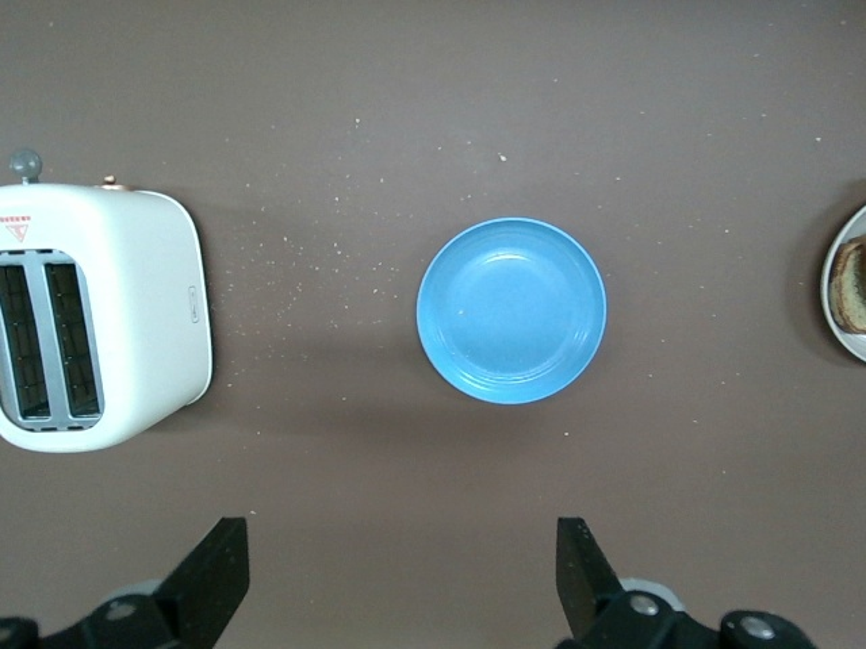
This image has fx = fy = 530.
Whether the blue plate located at <512, 304> is to the gripper's right.
[a] No [b] Yes
Answer: b
hmm, the toaster located at <106, 325>... left of my hand or right?
[a] right [b] left
Answer: b
I'm the arm. In my wrist camera, how far is the toaster located at <106, 325> above or below where I'm pointing?
[a] up 2 inches [b] down 2 inches
Answer: a
How far in the gripper's pointing direction does the toaster located at <106, 325> lie beyond the fingertips?
[a] 5 inches [b] 10 inches [c] 45 inches [d] 21 inches
Answer: b
What forward distance along the approach axis separates the fingertips from the blue plate located at <512, 304>?
[a] 4 inches [b] 16 inches [c] 33 inches [d] 8 inches
Answer: b
